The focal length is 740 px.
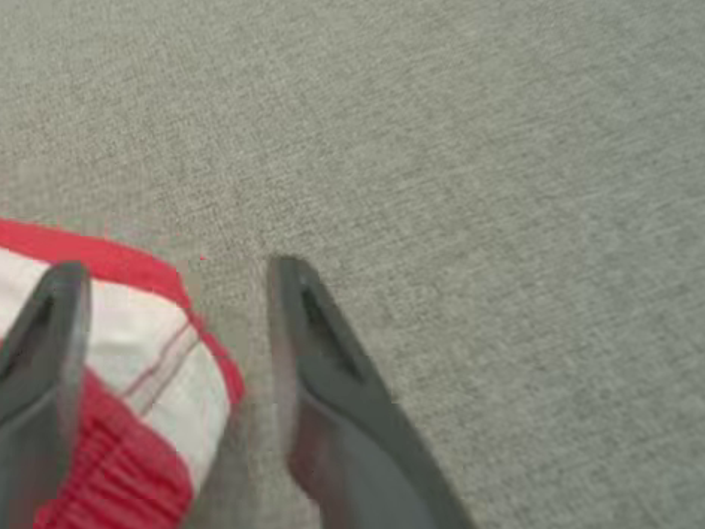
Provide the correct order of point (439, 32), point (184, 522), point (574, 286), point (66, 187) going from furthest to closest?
point (439, 32) → point (66, 187) → point (574, 286) → point (184, 522)

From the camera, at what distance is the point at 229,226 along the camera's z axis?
0.168 metres

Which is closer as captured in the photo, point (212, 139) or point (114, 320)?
point (114, 320)

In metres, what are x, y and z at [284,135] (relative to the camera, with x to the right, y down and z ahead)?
(-0.017, -0.032, 0.186)

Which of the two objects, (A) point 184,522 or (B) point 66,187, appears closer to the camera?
(A) point 184,522

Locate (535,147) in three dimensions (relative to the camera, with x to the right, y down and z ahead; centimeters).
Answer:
(3.8, -2.6, 17.3)

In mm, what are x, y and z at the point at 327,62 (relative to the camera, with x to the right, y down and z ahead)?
(-6, -55, 204)

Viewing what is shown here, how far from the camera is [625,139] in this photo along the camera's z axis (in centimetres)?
17.2

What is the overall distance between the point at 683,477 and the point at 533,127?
0.262ft

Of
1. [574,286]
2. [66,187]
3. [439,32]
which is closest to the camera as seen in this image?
[574,286]

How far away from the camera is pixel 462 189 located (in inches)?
6.61

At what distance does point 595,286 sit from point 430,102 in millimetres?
62

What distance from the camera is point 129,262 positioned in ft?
0.513

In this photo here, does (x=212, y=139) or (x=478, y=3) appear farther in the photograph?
(x=478, y=3)

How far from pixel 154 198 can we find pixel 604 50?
0.113m

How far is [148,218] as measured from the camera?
0.565ft

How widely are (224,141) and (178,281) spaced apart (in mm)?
50

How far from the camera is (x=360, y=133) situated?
183mm

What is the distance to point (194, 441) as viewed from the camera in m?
0.128

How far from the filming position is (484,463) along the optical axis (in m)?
0.130

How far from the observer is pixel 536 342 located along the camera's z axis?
143 mm

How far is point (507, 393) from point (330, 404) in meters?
0.065

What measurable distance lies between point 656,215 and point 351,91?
7.5 cm
